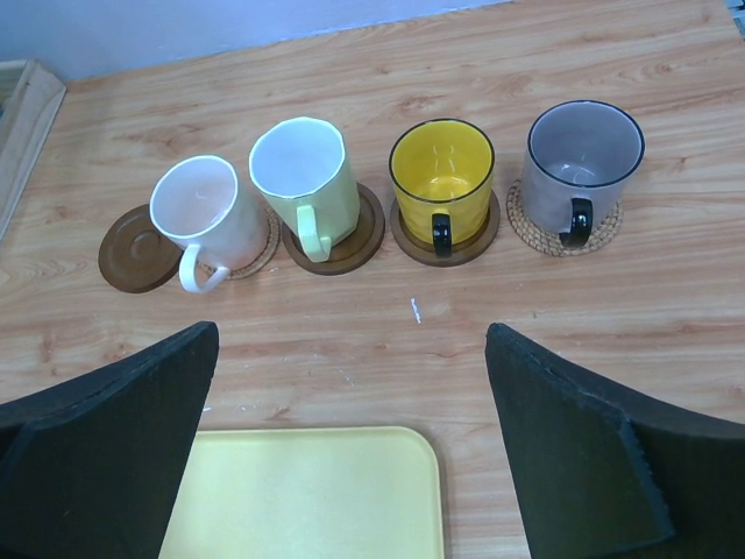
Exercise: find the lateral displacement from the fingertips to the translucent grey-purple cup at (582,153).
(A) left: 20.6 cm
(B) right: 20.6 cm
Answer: (B)
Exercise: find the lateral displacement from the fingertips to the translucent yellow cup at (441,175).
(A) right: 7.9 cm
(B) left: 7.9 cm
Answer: (A)
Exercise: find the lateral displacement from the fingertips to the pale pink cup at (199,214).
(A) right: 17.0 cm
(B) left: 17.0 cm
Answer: (B)
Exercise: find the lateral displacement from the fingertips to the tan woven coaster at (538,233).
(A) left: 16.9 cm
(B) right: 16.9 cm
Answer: (B)
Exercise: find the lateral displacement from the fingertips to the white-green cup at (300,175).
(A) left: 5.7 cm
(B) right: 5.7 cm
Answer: (A)
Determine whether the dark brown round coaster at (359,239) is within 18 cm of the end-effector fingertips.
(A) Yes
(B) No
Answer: (B)
